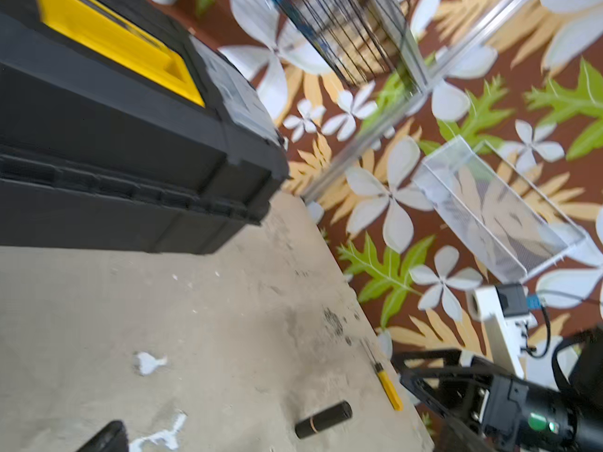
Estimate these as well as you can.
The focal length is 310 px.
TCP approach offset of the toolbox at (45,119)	6.0 inches
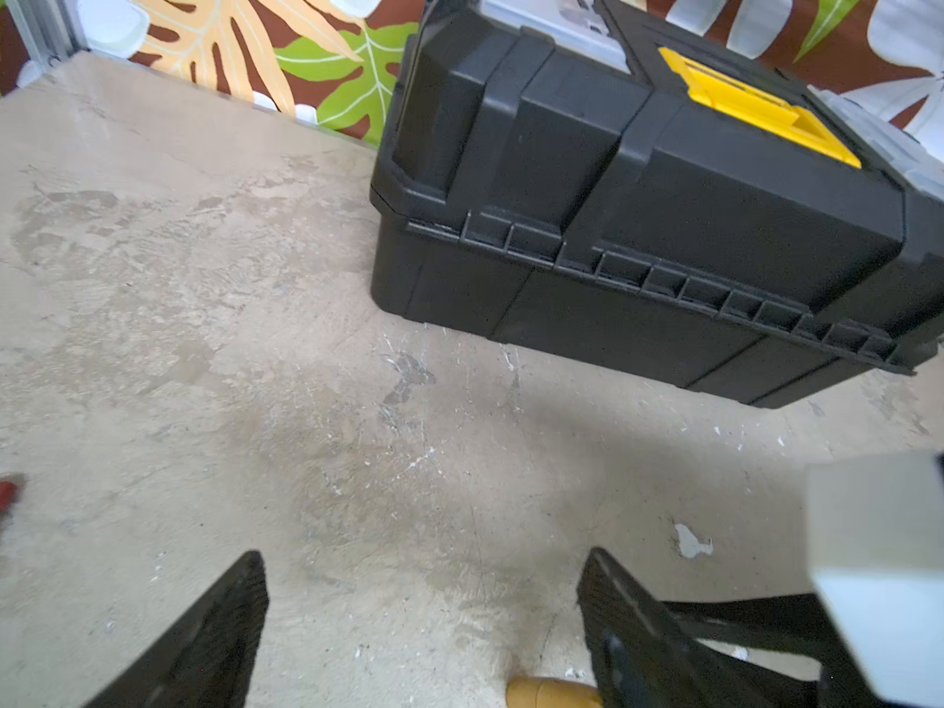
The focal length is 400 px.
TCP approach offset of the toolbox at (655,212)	6.4 inches
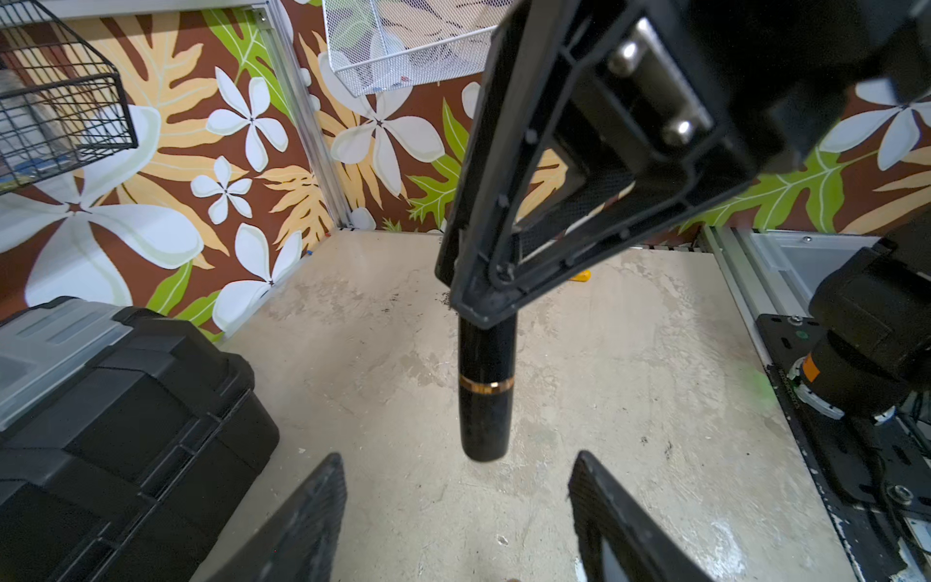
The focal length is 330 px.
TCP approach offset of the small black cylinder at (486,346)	0.8 inches
